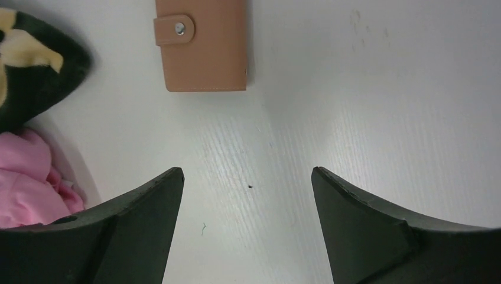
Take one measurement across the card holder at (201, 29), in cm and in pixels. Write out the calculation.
Real span ≈ 7.7 cm
Opposite edges: (158, 45), (246, 45)
Apparent span = 246 - 158 = 88 px
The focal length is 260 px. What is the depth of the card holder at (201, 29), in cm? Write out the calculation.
Depth = focal length * real span / apparent span = 260 * 7.7 / 88 = 22.8 cm
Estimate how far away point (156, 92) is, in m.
0.254
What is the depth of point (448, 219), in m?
0.230
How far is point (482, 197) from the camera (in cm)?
22.0
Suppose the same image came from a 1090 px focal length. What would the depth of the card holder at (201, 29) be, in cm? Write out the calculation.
Depth = focal length * real span / apparent span = 1090 * 7.7 / 88 = 95.4 cm
